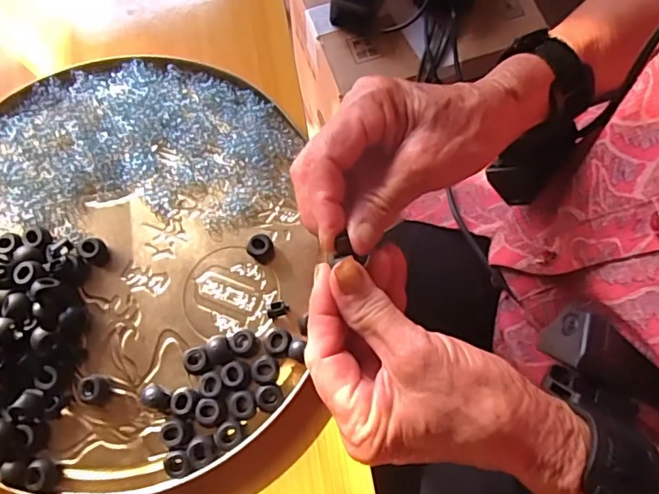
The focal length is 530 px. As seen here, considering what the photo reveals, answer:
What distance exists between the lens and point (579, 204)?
31.8cm

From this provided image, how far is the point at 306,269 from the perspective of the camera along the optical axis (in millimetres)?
354

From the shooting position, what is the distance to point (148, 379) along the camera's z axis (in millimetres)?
336

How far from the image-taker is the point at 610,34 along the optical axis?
0.31 metres

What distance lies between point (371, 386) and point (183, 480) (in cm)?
13.7

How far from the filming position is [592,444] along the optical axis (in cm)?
24.8

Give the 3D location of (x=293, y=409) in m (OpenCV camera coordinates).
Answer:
(-0.022, 0.096, 0.320)

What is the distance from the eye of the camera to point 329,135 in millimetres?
267

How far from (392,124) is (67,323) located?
0.24 metres

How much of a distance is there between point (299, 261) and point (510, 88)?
16.6cm

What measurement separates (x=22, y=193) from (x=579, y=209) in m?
0.36

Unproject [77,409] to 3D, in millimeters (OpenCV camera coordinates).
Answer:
(-159, 101, 332)

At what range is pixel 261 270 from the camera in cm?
35.5

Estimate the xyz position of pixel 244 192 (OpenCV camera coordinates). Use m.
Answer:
(-0.059, -0.038, 0.367)

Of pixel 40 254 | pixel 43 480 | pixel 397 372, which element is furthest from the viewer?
pixel 40 254

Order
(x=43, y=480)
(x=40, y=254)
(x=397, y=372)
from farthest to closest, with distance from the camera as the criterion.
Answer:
(x=40, y=254)
(x=43, y=480)
(x=397, y=372)

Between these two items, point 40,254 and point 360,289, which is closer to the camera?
point 360,289

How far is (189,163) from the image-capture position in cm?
37.3

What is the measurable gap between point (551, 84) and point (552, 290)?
130 mm

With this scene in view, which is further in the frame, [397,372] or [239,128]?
[239,128]

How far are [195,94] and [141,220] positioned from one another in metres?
0.10

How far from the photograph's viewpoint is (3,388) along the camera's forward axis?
1.042 feet

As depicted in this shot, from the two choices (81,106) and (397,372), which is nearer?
(397,372)
